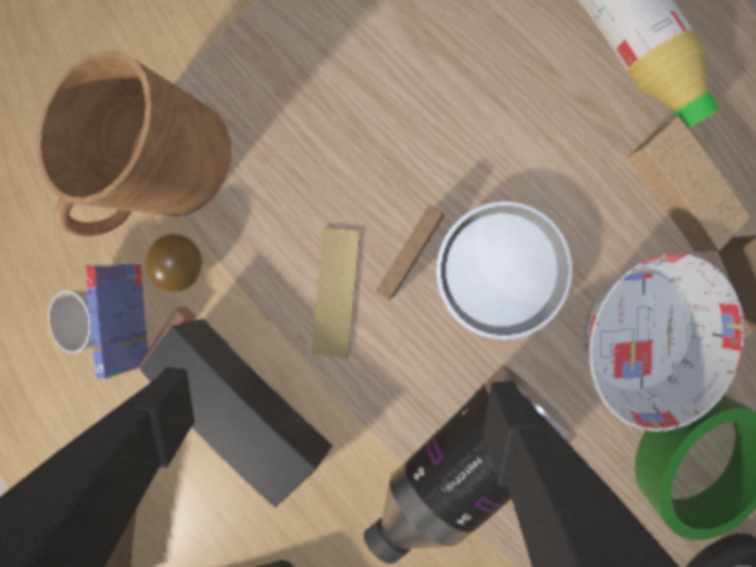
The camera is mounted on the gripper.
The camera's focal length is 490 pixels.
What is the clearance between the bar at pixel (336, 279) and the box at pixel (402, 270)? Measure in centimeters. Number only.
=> 1.7
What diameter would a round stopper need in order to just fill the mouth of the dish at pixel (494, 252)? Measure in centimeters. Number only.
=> 7.7
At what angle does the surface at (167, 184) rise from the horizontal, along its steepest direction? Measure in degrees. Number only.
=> 89
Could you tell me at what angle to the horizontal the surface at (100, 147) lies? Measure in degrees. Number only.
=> 89
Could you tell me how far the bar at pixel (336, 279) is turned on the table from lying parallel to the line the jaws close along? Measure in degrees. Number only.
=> 86
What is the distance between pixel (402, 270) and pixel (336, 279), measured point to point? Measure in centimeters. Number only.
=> 5.1
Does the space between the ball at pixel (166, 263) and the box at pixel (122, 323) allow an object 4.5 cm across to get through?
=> No
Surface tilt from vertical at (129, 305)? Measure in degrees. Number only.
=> 0
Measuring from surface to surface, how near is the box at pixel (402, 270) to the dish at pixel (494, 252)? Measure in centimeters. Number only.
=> 0.8
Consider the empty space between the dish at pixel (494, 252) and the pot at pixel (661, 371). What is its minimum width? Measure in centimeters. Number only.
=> 1.8
